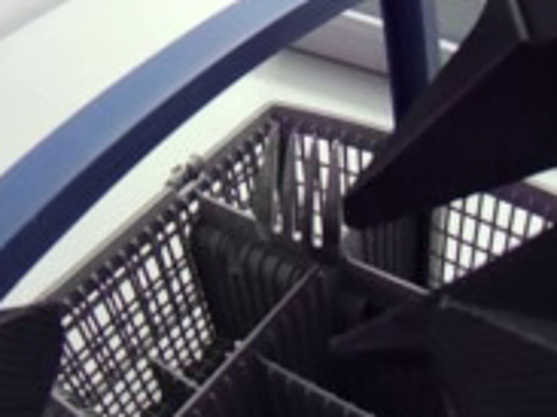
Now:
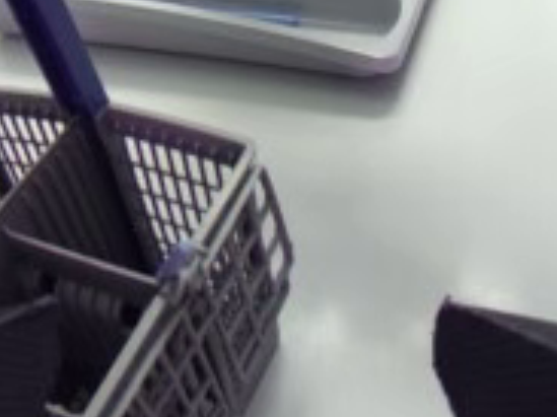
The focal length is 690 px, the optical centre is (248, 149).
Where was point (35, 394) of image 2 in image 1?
on the gripper
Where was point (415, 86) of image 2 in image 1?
out of view
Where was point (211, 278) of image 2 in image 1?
hidden
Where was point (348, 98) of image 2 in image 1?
out of view
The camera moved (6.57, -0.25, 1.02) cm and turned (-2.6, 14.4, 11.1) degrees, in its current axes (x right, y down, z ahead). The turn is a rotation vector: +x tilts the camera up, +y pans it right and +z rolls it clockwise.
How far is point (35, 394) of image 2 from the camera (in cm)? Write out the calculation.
In image 1: it moves with the camera, so can't triangulate
Depth ~ 9.4 cm
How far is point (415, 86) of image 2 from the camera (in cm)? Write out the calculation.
In image 1: out of view, so can't triangulate
Depth ~ 43.0 cm
